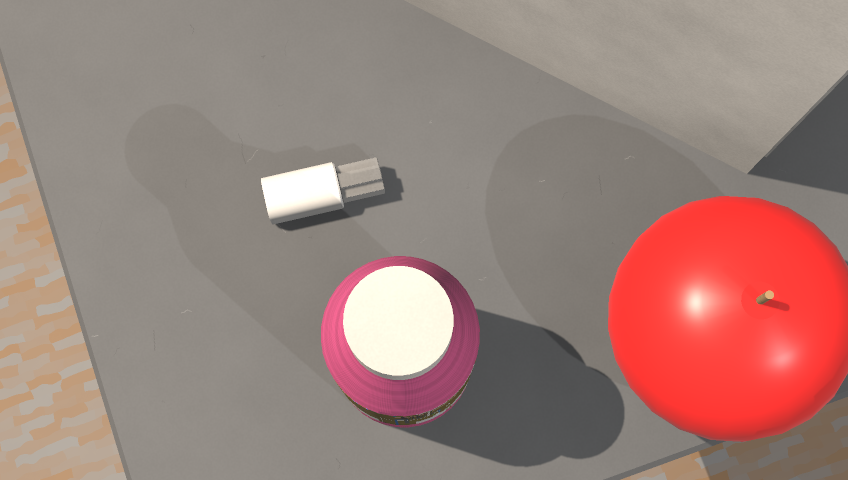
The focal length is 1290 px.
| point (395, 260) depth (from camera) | 37.9 cm |
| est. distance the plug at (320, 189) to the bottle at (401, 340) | 10.6 cm |
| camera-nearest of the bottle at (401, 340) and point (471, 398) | the bottle at (401, 340) |
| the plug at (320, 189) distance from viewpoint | 44.0 cm |
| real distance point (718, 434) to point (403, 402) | 10.0 cm |
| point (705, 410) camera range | 38.4 cm |
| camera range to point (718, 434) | 39.4 cm |
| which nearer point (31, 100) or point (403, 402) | point (403, 402) |
